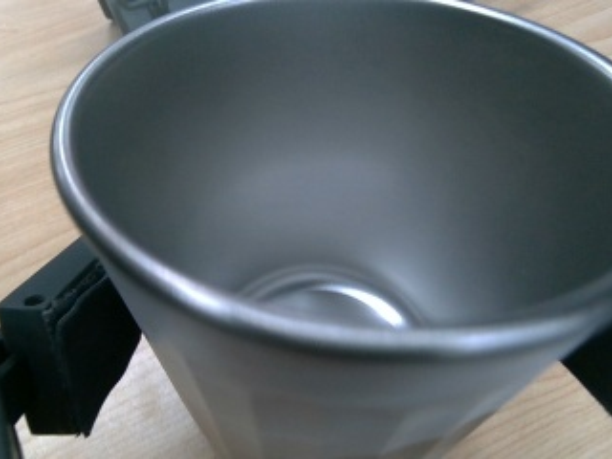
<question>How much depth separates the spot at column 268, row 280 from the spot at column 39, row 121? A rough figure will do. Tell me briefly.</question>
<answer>Looks like 8 cm.</answer>
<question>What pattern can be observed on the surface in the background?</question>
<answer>The surface displays a pale wood-grain pattern.</answer>
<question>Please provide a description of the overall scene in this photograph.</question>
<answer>A silver-coloured metal cup, seen from above at an angle, fills most of the view, and its interior appears empty. Black gripper parts are visible on either side of it, and a dark object is partly in view at the top left. Everything appears above a light wooden surface.</answer>
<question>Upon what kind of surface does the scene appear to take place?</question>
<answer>The scene appears to take place on a light-coloured wooden surface, such as a table.</answer>
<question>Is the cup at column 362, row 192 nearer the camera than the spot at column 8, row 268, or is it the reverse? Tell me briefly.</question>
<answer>Closer: the cup at column 362, row 192</answer>
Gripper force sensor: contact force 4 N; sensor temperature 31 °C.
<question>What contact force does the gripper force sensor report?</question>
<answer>The gripper force sensor reports a contact force of 4 N.</answer>
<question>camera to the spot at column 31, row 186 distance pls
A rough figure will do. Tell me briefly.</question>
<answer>Estimated at 19 cm.</answer>
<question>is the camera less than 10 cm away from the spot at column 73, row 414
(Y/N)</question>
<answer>Y</answer>
